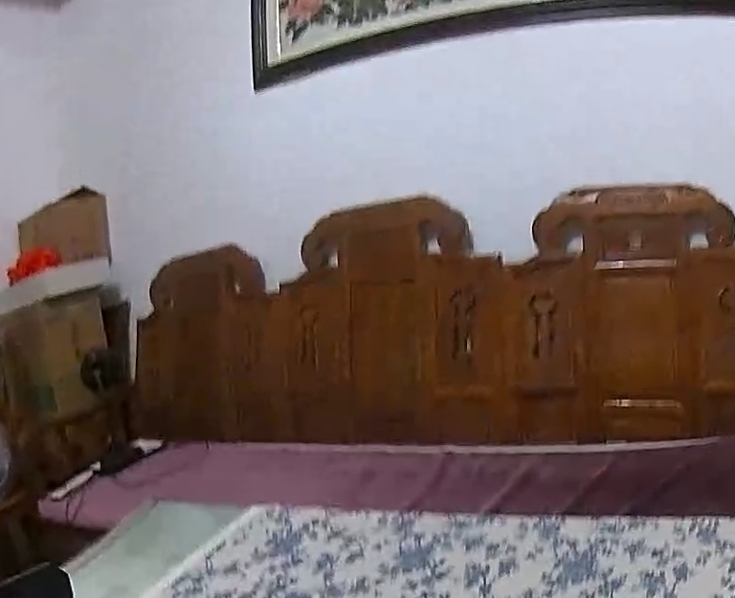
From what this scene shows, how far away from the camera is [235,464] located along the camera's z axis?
1655 millimetres

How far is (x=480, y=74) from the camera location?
1.56 m

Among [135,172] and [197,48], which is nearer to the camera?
[197,48]

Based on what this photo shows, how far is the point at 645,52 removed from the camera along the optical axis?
1354 millimetres

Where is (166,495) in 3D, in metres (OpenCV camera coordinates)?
(-0.577, 0.496, 1.503)

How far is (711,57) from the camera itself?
1273 millimetres

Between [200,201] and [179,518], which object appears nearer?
[179,518]

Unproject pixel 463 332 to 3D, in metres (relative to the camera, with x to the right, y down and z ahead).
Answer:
(0.257, 0.088, 1.567)

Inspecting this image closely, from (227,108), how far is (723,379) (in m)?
1.77

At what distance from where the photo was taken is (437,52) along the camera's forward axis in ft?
5.30

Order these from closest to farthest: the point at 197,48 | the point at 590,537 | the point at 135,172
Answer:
the point at 590,537, the point at 197,48, the point at 135,172

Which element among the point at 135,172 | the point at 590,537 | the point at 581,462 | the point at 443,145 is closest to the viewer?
the point at 590,537

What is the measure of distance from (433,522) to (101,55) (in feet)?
7.97

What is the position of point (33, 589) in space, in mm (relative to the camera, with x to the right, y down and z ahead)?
(-109, 76, 145)

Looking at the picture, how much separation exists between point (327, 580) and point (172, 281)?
158.2 cm

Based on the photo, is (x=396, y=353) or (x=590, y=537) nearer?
(x=590, y=537)

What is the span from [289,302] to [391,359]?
40.5 cm

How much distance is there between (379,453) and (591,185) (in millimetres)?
901

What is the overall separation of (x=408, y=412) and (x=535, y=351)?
1.284ft

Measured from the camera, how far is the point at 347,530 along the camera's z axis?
88.5cm

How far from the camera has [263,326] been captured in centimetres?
188.7

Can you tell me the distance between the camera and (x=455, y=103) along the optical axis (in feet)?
5.27

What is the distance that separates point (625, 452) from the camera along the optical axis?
1.23 meters
